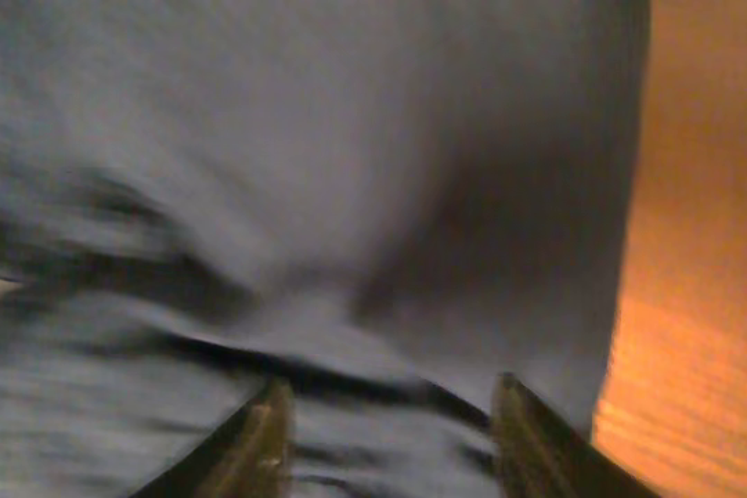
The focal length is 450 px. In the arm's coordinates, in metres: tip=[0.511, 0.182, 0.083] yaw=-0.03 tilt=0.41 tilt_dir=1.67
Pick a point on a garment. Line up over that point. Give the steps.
Garment: pixel (332, 168)
Spot straight below the gripper: (402, 327)
Offset right in the image ≈ -0.029 m
Offset up in the image ≈ 0.065 m
Image right, in the arm's axes = (cos(yaw), sin(yaw)) = (cos(-0.03), sin(-0.03)) = (1.000, -0.030)
Image up, in the arm's axes = (-sin(yaw), cos(yaw)) = (0.030, 1.000)
Move = offset right × image right + offset up × image up = -0.029 × (1.000, -0.030) + 0.065 × (0.030, 1.000) = (-0.027, 0.066) m
New position = tip + move = (0.511, 0.182) + (-0.027, 0.066) = (0.484, 0.248) m
Length of the move = √((-0.027)² + 0.066²) = 0.071 m
Already lined up (within 0.02 m)? 0.071 ≥ 0.02, so no
